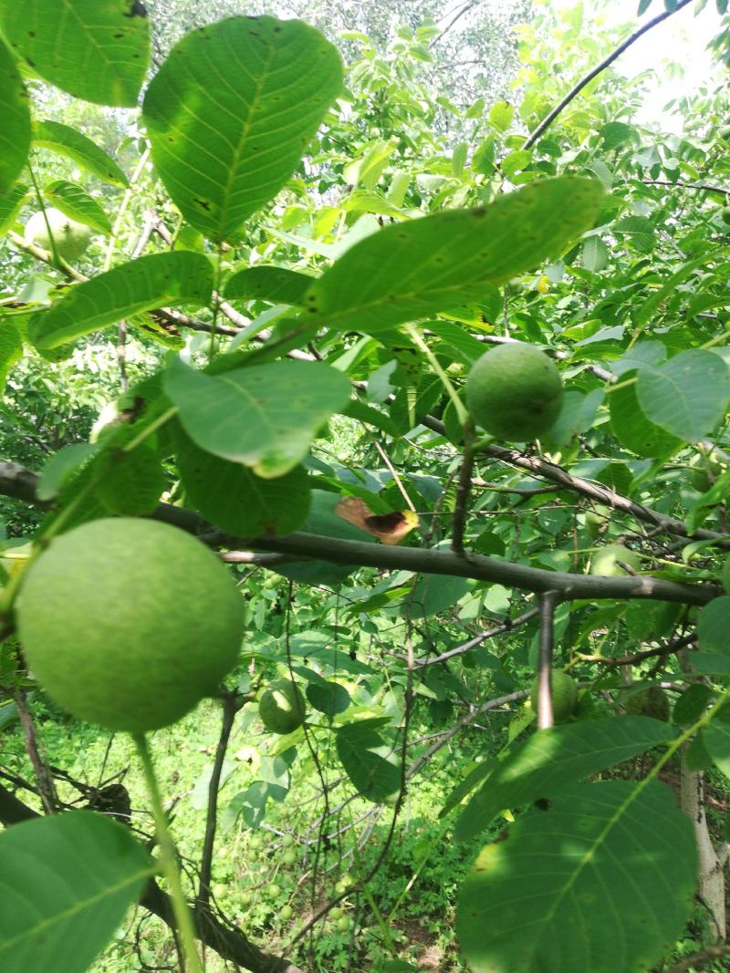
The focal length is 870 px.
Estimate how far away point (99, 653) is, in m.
0.209
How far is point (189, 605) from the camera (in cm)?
21.5
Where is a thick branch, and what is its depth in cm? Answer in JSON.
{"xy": [487, 571], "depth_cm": 32.1}
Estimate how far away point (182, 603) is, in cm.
21.5
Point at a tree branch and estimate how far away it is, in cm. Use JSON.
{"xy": [546, 661], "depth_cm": 31.5}
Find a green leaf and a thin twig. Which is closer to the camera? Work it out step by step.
Green leaf: pixel (451, 255), depth ≈ 22.2 cm
Thin twig: pixel (213, 796), depth ≈ 38.0 cm
Compare the depths: 22.2 < 38.0
Closer to the camera: green leaf
